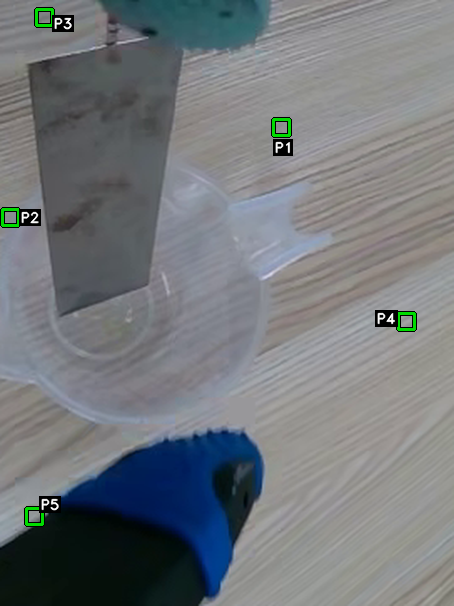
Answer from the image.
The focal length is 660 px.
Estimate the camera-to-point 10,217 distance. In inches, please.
about 12 inches
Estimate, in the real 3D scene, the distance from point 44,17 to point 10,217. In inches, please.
about 4 inches
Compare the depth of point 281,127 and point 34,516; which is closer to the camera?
point 34,516
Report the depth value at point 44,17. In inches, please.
about 12 inches
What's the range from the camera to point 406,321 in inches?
about 14 inches
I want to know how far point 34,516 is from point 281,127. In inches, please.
about 9 inches
